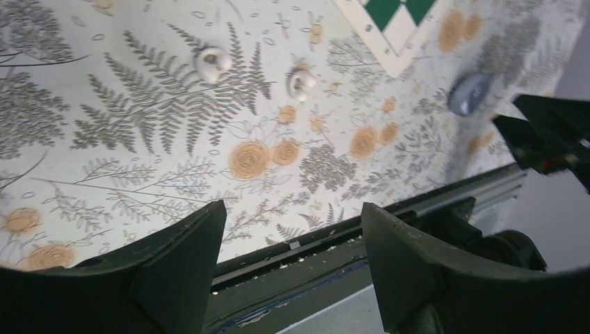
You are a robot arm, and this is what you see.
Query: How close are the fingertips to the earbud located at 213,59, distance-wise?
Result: 14.4 cm
